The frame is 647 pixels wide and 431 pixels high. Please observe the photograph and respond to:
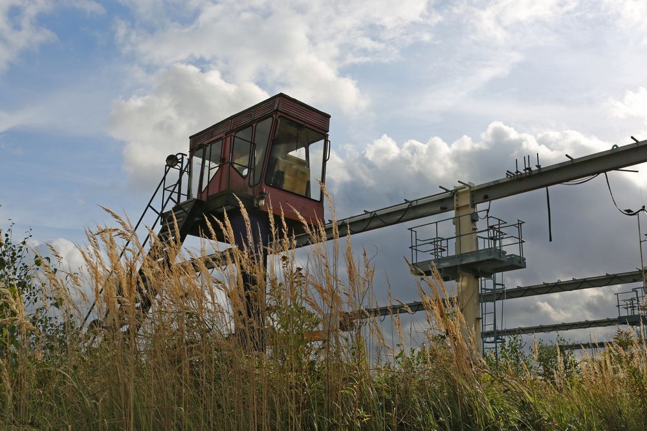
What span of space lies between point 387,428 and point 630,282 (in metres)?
18.8

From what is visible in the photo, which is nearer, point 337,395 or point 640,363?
point 337,395

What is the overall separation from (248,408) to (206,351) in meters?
0.57

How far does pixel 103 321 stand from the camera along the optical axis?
4.41 m

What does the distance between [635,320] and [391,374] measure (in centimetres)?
1802

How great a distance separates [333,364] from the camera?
430 cm

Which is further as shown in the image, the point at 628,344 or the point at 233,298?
the point at 628,344

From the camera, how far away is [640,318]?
674 cm

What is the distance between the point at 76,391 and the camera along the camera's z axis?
4.69m

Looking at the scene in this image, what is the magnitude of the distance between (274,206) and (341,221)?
22.0 ft

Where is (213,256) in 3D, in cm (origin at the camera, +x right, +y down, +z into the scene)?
(-85, 32, 474)

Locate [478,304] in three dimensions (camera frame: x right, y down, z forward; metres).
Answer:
(3.97, 2.27, 15.72)

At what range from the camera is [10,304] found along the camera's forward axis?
4324 millimetres

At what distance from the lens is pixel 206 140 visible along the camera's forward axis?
13688 millimetres

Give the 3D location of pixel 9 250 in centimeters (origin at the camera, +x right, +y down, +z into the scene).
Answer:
(-448, 50, 875)

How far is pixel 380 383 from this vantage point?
4852 mm

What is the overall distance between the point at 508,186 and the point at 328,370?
1233 centimetres

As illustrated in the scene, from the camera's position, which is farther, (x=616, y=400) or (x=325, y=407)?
(x=616, y=400)

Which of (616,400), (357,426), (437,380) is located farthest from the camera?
(616,400)

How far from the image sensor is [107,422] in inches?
166

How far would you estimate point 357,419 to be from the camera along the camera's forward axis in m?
4.17

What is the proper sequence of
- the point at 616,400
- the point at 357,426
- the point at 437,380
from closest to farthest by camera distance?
the point at 357,426
the point at 437,380
the point at 616,400

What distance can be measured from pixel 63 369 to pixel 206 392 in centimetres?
140
